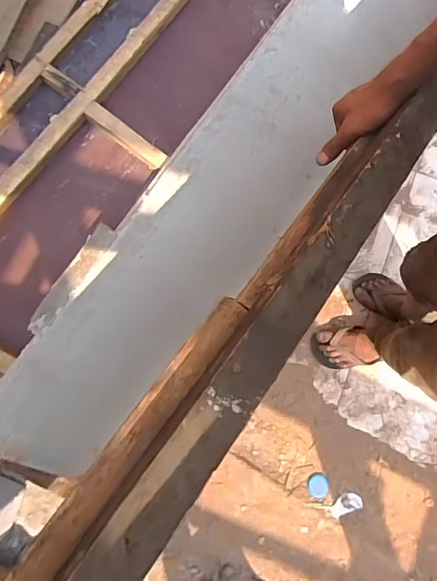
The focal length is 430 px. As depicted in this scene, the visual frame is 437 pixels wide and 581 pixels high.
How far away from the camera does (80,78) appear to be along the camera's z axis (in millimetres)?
1142

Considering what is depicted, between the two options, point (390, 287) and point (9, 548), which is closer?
point (390, 287)

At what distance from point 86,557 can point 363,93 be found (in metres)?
0.514

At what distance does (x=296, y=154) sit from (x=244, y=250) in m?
0.283

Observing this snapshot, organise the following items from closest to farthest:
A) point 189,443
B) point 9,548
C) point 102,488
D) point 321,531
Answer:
point 189,443, point 102,488, point 321,531, point 9,548

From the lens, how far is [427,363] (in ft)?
2.083

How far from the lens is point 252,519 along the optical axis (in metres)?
1.212

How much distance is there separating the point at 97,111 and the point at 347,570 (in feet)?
4.146

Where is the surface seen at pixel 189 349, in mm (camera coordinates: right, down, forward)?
(-24, 52, 456)

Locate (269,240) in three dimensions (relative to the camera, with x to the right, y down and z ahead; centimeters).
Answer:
(13.4, -13.5, 106.6)

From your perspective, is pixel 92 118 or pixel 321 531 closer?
pixel 92 118

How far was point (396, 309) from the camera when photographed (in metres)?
1.169

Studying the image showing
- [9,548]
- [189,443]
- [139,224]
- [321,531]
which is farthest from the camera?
[9,548]

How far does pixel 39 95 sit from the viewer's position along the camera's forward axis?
1101 millimetres

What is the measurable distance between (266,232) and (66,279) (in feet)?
1.478

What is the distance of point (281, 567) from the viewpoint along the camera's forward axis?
1203mm

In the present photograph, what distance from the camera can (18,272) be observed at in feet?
3.500

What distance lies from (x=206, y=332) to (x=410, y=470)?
0.990m

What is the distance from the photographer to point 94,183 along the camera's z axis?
1.056 m

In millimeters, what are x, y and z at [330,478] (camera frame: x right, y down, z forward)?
(307, 473, 1209)

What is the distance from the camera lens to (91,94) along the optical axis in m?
0.987

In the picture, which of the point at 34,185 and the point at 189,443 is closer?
the point at 189,443

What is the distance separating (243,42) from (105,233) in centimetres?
65.7
